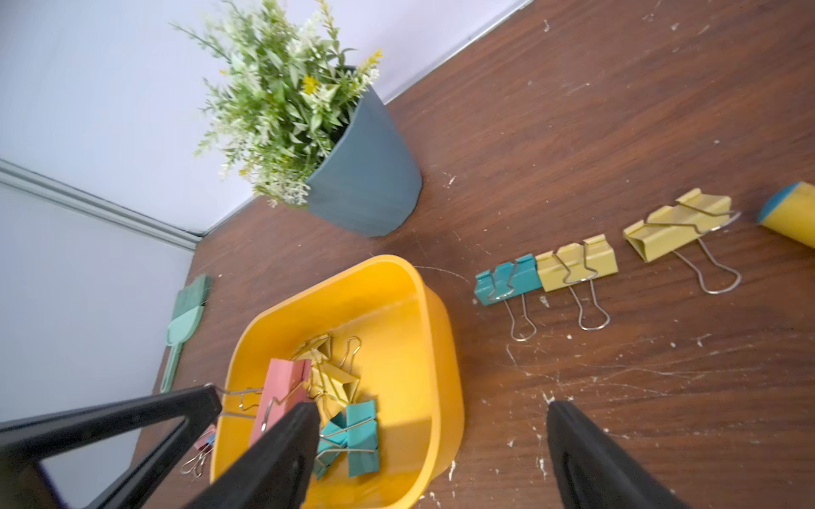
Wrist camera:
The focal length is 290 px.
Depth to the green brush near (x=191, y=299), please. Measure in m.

0.571 m

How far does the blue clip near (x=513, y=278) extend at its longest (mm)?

51 mm

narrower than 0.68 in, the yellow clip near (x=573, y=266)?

No

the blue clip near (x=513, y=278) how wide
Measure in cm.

2.6 cm

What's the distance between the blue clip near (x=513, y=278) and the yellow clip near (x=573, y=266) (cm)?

4.3 cm

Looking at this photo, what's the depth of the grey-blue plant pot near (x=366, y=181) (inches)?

10.3 in

